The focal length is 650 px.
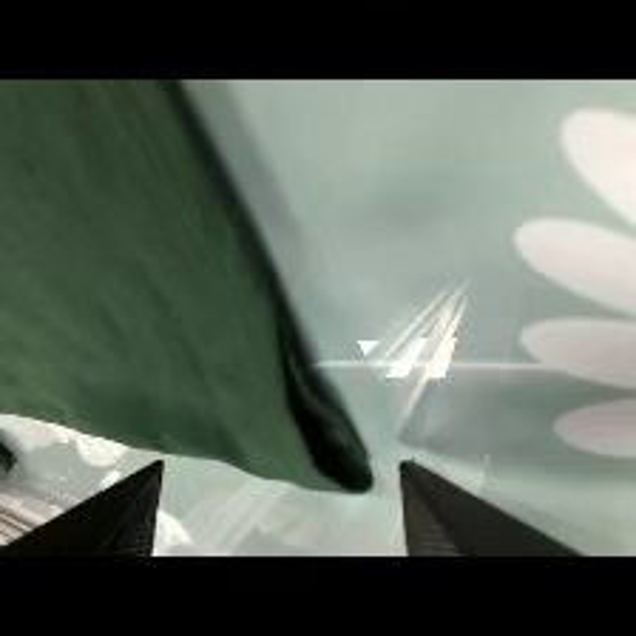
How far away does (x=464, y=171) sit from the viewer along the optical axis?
0.413ft

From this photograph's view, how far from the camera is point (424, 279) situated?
0.495 ft

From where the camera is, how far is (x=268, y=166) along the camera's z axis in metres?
0.155

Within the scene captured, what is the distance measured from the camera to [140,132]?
0.515 ft

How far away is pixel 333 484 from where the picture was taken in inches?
8.84

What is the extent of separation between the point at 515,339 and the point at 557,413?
0.022m

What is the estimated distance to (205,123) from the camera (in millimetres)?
161

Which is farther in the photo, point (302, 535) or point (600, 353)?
point (302, 535)

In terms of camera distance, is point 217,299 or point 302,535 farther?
point 302,535

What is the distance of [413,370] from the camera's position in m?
0.173

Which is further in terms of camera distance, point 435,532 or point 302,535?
point 302,535

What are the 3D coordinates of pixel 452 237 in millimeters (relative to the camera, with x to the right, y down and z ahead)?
(38, -25, 139)

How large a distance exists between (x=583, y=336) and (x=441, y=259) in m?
0.033

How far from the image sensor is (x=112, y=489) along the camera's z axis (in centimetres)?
16.9

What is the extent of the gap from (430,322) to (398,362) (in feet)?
0.062

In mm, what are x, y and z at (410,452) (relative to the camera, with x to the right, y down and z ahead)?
(40, 30, 196)

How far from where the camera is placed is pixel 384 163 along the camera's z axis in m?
0.135

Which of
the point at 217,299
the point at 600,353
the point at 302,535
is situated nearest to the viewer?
the point at 600,353

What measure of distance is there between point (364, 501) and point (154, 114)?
14.6cm

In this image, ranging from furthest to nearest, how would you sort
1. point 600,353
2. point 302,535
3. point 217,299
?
1. point 302,535
2. point 217,299
3. point 600,353

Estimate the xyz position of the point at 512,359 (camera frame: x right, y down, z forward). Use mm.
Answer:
(55, 1, 150)

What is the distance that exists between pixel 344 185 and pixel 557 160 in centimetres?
4.5

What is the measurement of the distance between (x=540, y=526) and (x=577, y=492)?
21 millimetres
